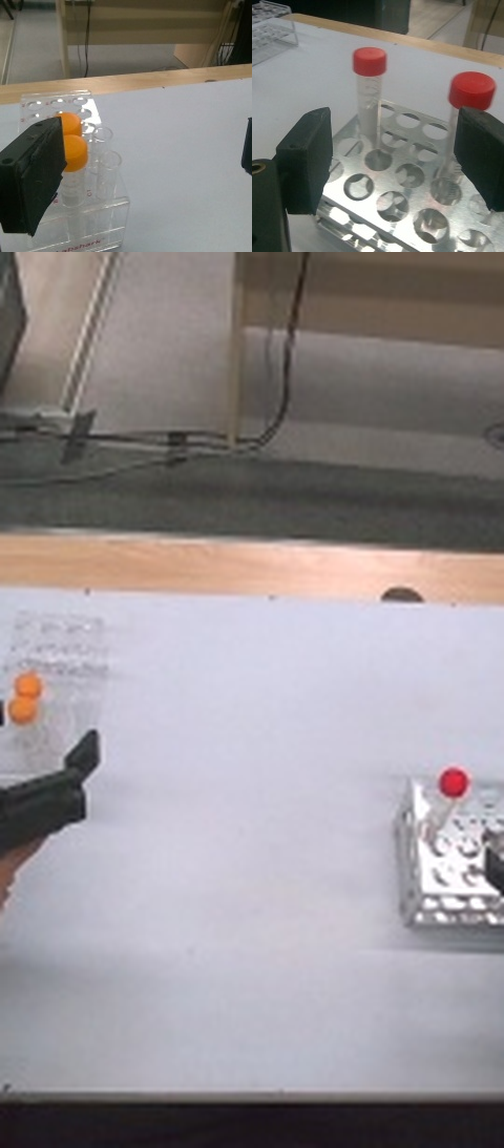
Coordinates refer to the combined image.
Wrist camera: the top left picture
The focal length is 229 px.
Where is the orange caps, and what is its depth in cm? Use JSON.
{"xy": [73, 149], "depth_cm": 13.1}
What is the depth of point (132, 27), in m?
1.505
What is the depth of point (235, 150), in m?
0.324
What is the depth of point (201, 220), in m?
0.235
